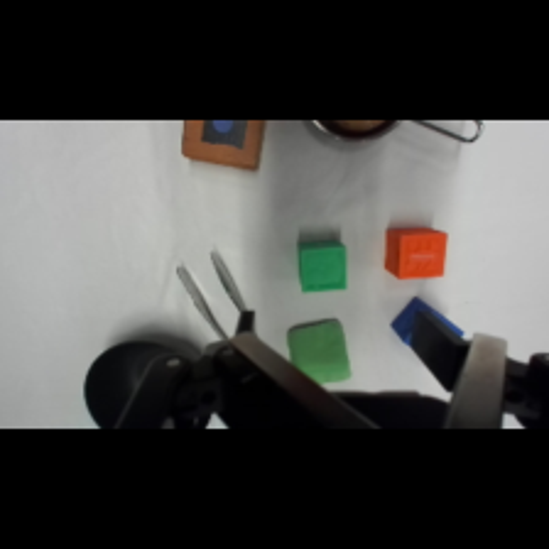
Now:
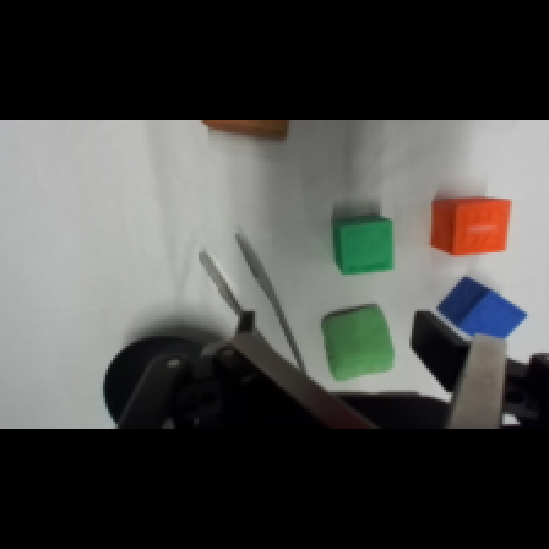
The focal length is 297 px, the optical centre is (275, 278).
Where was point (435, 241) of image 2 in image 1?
[387, 265]
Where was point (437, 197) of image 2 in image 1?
[389, 226]
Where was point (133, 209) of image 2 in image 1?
[120, 226]
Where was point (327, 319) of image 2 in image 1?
[292, 331]
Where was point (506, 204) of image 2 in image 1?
[443, 236]
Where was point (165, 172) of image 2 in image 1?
[150, 195]
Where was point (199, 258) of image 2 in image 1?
[177, 272]
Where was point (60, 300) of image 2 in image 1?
[47, 305]
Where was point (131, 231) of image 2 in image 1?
[116, 245]
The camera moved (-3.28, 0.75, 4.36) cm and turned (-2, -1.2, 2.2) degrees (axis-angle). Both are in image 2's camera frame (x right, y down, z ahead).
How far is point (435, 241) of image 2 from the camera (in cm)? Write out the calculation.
Same point in image 1: (387, 265)
Lens distortion: small
Without the rotation = (387, 265) rotated by (2, 1.2, -2.2) degrees = (394, 250)
Parallax in x = 394 - 435 = -41 px
Pixels from centre = 394 - 275 = 119 px
Depth = (focal length × move right - pixels from centre × move ahead) / parallax = (297 × (-3.28) - 119 × 4.36) / (-41) = (-974.16 - 518.84) / (-41) = -1493 / (-41) = 36.4 cm
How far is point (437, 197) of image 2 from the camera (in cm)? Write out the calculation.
Same point in image 1: (389, 226)
Lens distortion: small
Without the rotation = (389, 226) rotated by (2, 1.2, -2.2) degrees = (395, 210)
Parallax in x = 395 - 437 = -42 px
Pixels from centre = 395 - 275 = 120 px
Depth = (focal length × move right - pixels from centre × move ahead) / parallax = (297 × (-3.28) - 120 × 4.36) / (-42) = (-974.16 - 523.2) / (-42) = -1497.36 / (-42) = 35.7 cm
